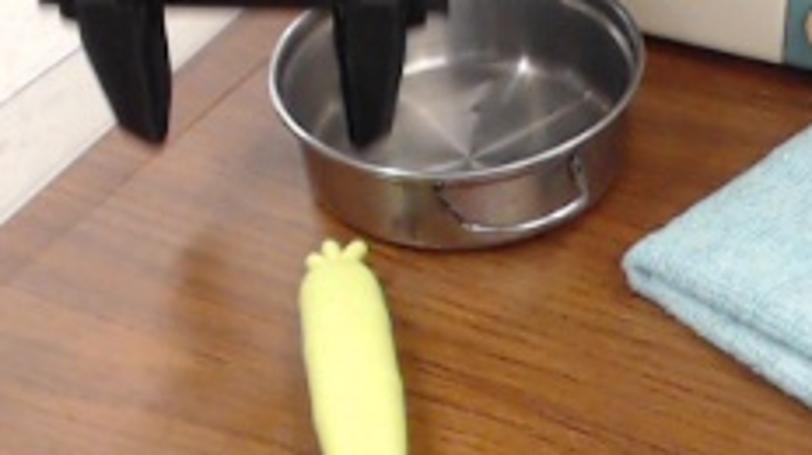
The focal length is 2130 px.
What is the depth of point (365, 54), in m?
0.538
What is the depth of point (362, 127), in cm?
55.8
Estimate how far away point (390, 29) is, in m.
0.533
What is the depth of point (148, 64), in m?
0.543
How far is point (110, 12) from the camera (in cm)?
52.3
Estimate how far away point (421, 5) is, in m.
0.540
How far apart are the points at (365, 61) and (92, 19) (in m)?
0.067
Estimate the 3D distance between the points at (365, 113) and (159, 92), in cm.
5.6
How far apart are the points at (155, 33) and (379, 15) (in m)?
0.067
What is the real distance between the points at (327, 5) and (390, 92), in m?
0.027
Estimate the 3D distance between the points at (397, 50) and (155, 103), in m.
0.068
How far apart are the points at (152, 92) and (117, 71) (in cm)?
1.3
